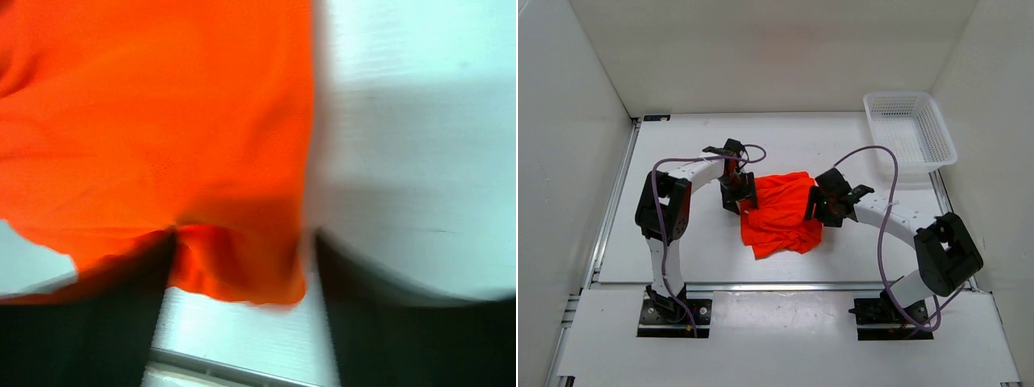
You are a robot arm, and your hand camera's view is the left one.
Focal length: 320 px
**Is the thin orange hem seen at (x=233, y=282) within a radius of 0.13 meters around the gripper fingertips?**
Yes.

